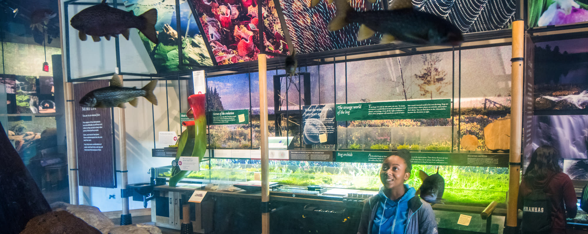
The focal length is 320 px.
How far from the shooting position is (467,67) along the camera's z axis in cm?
347

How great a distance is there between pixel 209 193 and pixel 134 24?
328cm

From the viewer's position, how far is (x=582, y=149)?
2.91 meters

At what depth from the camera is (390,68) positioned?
383cm

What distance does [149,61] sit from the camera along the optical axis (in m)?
6.01

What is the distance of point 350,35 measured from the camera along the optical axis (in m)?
3.35

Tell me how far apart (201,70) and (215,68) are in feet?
2.36

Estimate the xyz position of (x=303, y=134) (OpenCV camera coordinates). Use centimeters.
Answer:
(10, 20, 367)

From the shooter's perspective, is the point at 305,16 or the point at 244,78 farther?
the point at 244,78

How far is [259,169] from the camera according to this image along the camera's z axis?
4.27 meters

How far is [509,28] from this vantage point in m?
2.63

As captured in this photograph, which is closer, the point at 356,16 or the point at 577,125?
the point at 356,16

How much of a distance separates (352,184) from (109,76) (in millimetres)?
3690

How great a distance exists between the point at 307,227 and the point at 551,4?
9.79ft

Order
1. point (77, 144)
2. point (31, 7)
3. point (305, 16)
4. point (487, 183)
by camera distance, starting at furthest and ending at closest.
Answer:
1. point (77, 144)
2. point (305, 16)
3. point (487, 183)
4. point (31, 7)

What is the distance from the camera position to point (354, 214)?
3.28 m

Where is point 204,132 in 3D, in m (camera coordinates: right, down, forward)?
(-1.17, 0.20, 4.25)

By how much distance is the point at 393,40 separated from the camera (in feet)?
3.53

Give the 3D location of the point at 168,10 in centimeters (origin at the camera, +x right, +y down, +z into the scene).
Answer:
(-188, -159, 484)

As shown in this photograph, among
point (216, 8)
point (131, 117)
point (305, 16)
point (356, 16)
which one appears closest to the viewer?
point (356, 16)

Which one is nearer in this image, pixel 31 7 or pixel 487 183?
pixel 31 7

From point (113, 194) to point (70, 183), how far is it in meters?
0.63

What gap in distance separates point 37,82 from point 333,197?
2709 mm
